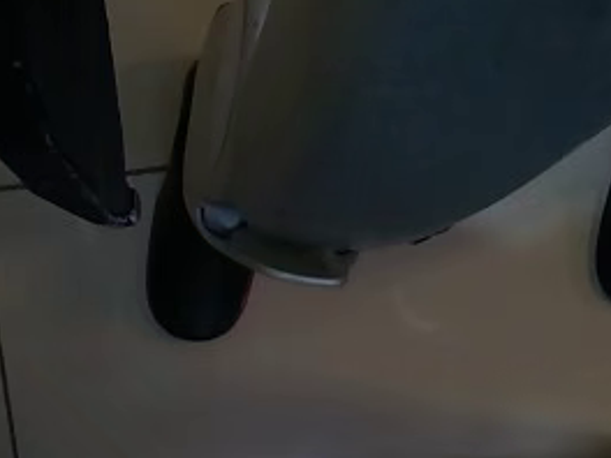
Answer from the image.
distance camera to point (602, 190): 67 centimetres
farthest of point (24, 40) and point (371, 98): Point (371, 98)
point (482, 49) depth: 16 centimetres
point (355, 227) depth: 26 centimetres
point (609, 260) z distance from camera: 66 centimetres
est. distance point (24, 40) to point (355, 227): 18 centimetres
point (65, 123) camera distance: 9 centimetres
